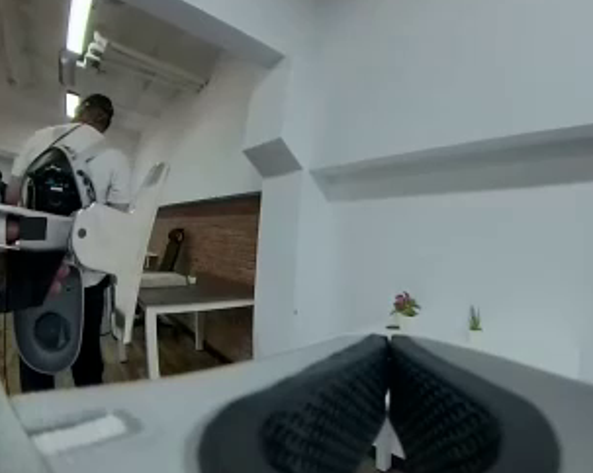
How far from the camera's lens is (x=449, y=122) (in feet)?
3.10

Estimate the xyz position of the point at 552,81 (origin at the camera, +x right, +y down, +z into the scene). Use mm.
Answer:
(812, -502, 632)

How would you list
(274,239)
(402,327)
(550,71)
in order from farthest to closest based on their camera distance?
(274,239), (402,327), (550,71)

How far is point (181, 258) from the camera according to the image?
356.3 centimetres

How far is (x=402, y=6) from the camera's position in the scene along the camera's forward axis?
113.6 cm

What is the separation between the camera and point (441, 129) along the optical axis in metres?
0.97

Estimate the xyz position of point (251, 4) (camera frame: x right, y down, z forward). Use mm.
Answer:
(-338, -1278, 1422)

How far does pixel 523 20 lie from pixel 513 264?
3.128 ft

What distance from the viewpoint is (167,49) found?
3.42m

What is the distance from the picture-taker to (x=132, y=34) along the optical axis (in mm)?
3231

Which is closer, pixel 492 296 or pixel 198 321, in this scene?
pixel 492 296

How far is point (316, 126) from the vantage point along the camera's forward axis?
5.110ft

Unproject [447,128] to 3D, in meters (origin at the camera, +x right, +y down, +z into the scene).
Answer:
(0.551, -0.406, 0.953)

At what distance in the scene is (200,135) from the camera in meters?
3.15

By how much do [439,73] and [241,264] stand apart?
1.97 meters

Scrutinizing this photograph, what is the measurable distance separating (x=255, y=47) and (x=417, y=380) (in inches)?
73.38

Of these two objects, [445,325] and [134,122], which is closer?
[445,325]

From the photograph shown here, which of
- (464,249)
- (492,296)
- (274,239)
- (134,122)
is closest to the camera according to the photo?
(492,296)

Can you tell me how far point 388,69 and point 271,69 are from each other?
80.8 cm

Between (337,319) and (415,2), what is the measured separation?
168.4 centimetres

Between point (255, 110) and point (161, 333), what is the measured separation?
274.4 cm

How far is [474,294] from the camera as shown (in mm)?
1005

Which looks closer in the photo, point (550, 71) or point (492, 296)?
point (550, 71)
